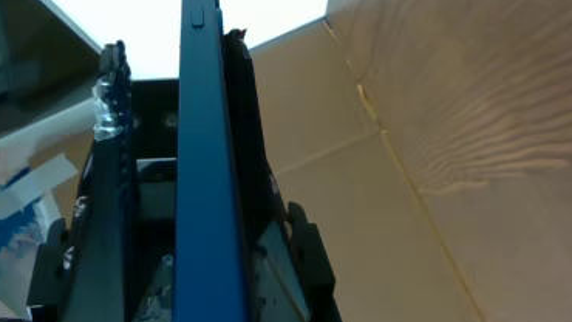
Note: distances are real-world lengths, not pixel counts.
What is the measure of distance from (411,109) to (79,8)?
1.460ft

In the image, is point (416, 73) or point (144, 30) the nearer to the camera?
point (416, 73)

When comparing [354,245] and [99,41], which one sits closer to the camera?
[99,41]

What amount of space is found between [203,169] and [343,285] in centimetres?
81.5

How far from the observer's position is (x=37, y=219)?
2.625ft

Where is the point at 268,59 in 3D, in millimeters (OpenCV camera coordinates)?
(-35, -188, 925)

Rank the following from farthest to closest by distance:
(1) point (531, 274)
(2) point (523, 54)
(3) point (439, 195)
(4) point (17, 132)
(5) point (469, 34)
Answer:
(4) point (17, 132)
(3) point (439, 195)
(1) point (531, 274)
(5) point (469, 34)
(2) point (523, 54)

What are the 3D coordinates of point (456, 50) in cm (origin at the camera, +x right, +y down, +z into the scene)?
(15.8, -10.6, 49.8)

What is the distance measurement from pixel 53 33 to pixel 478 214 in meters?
0.745

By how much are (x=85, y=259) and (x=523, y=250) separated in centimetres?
53.5

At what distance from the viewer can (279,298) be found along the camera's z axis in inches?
2.97

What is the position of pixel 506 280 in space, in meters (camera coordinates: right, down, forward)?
(0.257, 0.140, 0.665)

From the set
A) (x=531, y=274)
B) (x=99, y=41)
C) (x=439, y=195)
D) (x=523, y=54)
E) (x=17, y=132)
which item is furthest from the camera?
(x=17, y=132)

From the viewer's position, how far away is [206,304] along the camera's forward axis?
6.9 cm

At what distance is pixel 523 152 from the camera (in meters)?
0.478

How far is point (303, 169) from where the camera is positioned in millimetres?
894

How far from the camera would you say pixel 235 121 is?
0.405 feet

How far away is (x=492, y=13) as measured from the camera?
0.414 meters

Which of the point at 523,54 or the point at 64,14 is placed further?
the point at 64,14

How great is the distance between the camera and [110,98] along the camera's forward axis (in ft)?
0.388

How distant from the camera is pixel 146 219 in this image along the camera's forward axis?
174 millimetres

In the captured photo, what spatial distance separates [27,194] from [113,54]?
2.645ft
